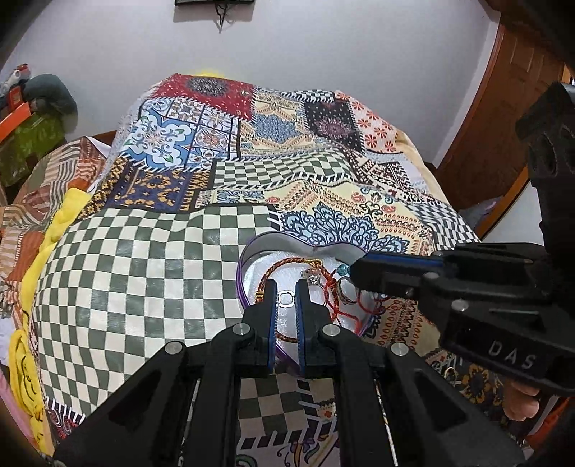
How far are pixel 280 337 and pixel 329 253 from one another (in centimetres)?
7.2

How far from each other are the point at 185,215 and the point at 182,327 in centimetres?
10.0

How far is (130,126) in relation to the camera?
28.2 centimetres

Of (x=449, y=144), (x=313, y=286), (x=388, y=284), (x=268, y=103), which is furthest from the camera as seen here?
(x=449, y=144)

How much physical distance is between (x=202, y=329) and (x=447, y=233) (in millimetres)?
304

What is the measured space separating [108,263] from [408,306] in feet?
0.762

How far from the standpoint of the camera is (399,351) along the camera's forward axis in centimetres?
6.2

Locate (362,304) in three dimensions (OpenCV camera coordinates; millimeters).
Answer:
(52, 51, 144)

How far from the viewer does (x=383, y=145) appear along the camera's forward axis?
519 millimetres

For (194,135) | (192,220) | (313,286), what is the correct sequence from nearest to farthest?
1. (313,286)
2. (192,220)
3. (194,135)

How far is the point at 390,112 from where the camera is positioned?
1.340m

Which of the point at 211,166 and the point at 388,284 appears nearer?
the point at 388,284

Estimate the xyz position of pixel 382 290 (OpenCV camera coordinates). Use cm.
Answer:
(5.1, 3.1, 10.8)

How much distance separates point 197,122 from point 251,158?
5.53 inches

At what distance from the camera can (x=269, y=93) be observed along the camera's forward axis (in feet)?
1.652

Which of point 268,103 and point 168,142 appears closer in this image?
point 168,142

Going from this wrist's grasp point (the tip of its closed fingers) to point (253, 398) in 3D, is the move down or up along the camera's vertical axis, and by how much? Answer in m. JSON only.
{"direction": "down", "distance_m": 0.074}

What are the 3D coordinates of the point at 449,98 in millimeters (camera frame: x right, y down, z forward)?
(1361, -1125, 1232)

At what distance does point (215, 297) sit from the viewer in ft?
0.485

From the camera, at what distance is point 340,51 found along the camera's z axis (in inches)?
37.19

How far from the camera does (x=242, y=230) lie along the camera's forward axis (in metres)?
0.180

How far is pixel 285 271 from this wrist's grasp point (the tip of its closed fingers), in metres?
0.021

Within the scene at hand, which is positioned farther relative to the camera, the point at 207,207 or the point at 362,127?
the point at 362,127

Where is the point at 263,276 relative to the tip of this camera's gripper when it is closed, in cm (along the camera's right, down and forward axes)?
(-1.6, -0.5, 1.3)

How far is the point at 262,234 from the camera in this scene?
15.1 cm

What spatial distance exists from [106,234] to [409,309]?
0.816 feet

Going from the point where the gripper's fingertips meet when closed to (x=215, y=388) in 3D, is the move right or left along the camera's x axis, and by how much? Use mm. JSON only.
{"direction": "left", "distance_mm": 21}
